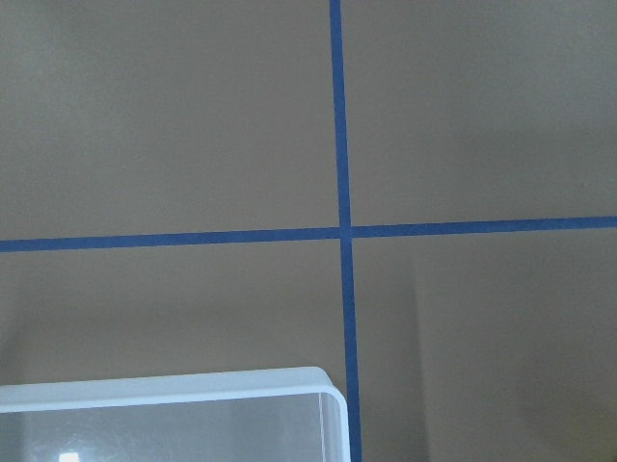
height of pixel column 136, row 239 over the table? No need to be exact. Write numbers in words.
zero centimetres
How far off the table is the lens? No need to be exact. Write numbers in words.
thirty-eight centimetres
